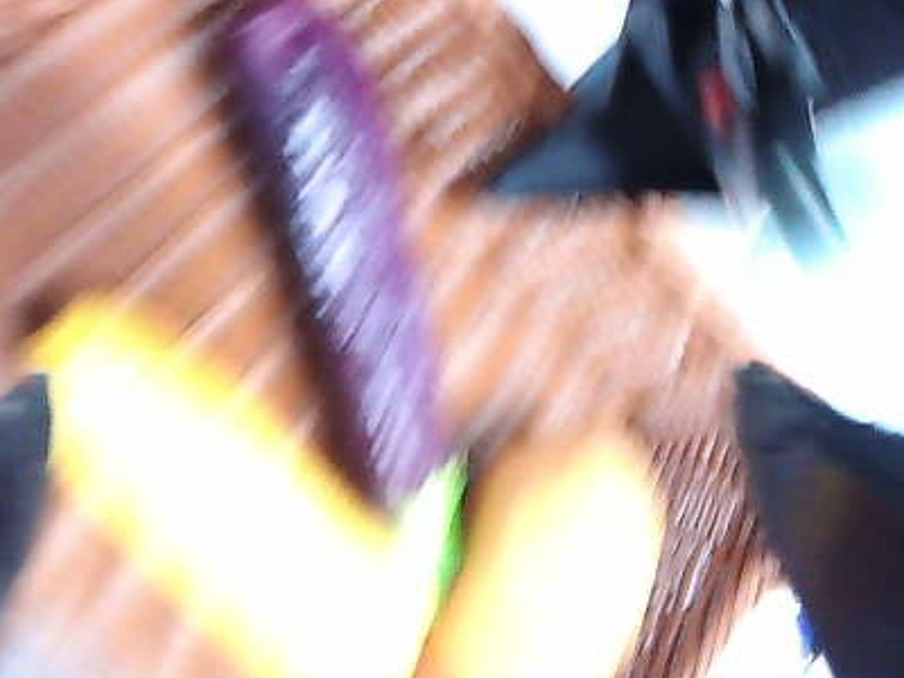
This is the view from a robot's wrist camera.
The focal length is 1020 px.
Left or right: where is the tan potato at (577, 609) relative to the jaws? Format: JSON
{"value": "right"}
